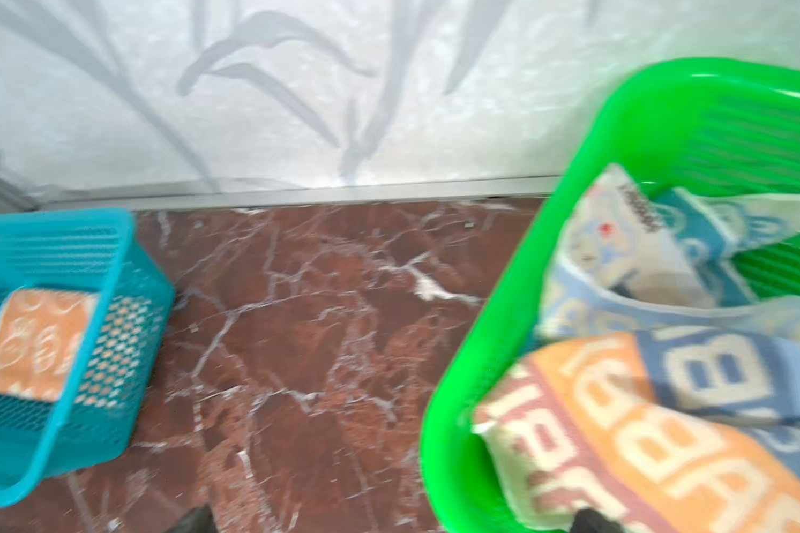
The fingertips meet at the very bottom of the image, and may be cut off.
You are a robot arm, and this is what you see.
> Check whether the green basket at x=720, y=126 lies right of the TCP. Write 1 for yes and 0 for no.
1
> How much does the wrist need to advance for the fingertips to be even with the green basket at x=720, y=126? (in inches)
9.9 inches.
